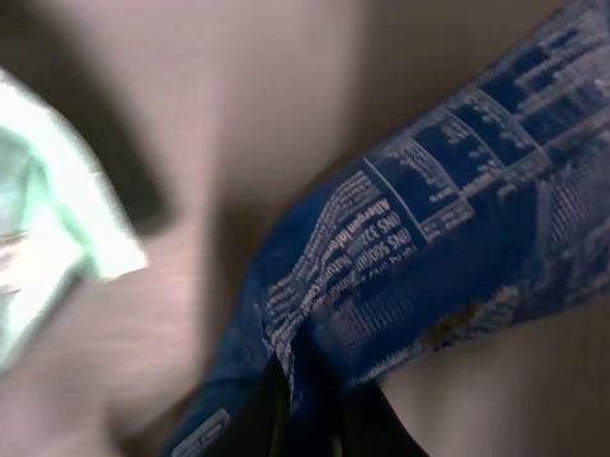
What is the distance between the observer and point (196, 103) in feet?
0.438

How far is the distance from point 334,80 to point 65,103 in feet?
0.282

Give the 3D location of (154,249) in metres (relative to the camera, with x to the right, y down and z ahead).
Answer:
(-0.050, 0.007, 0.138)

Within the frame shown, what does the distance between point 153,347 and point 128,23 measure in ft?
0.348

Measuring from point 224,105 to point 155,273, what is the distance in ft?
0.198

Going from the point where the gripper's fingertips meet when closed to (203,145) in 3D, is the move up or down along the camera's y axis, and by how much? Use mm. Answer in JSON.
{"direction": "up", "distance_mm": 61}

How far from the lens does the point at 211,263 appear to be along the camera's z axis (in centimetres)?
14.1

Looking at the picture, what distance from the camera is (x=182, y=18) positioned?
5.10 inches

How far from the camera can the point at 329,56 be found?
0.136 metres

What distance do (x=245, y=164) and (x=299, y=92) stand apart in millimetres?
30

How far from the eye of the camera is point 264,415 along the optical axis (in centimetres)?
6.6

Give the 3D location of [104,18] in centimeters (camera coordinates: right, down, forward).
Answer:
(-6.2, -6.5, 12.7)

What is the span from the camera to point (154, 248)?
0.138m

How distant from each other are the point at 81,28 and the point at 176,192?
57mm

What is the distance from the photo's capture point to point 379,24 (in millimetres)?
136

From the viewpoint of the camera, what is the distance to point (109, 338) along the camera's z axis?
0.141m

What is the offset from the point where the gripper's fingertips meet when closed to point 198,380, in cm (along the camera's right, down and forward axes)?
(-3.7, 2.0, 5.0)

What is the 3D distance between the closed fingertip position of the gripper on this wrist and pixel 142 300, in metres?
0.072

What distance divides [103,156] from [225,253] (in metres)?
0.050

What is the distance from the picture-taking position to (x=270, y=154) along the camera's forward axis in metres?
0.138

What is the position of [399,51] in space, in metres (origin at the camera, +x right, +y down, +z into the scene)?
(0.032, -0.059, 0.137)
